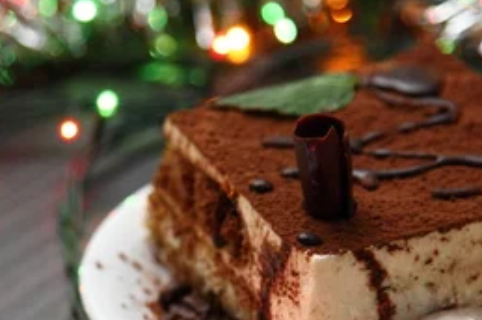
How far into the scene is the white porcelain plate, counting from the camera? 54.9cm
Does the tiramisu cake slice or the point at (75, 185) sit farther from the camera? The point at (75, 185)
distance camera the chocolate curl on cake 48.4cm
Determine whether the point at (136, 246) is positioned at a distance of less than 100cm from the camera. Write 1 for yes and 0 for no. 1
